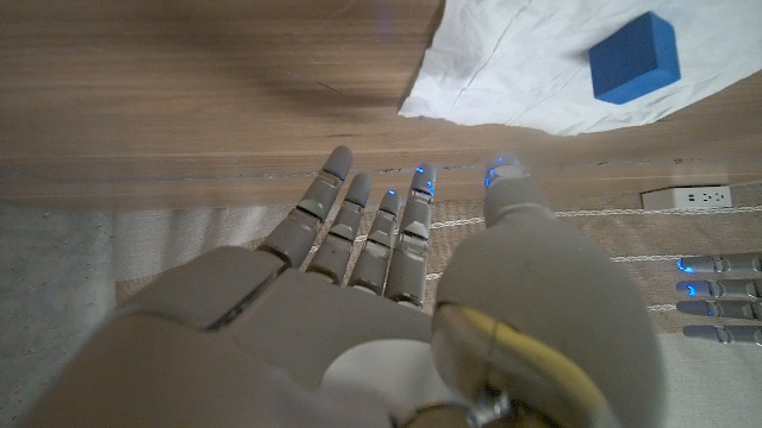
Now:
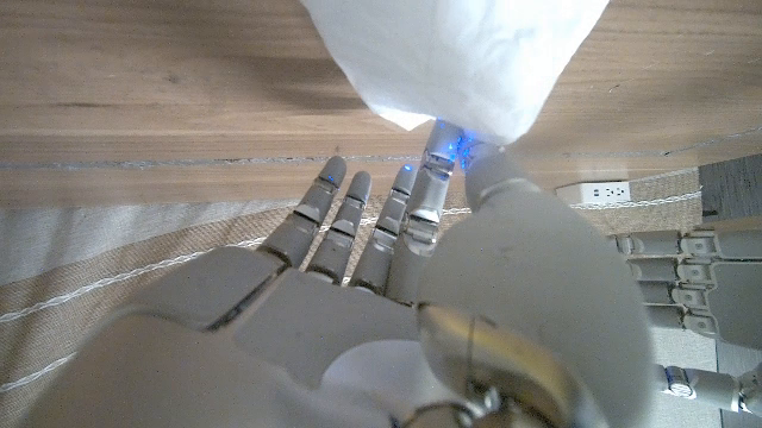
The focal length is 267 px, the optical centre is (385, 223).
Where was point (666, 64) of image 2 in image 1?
out of view
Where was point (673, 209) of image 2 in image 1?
out of view
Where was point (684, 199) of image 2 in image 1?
out of view
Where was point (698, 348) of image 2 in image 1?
out of view
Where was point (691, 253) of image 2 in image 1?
out of view
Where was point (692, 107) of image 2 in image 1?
out of view
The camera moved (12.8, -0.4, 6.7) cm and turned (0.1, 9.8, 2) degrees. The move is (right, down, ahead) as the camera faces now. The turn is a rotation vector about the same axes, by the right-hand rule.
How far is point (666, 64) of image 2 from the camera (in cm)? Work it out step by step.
In image 1: out of view, so can't triangulate
Depth by eye ≈ 16.8 cm
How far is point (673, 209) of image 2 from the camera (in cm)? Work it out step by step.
In image 1: out of view, so can't triangulate
Depth by eye ≈ 61.8 cm
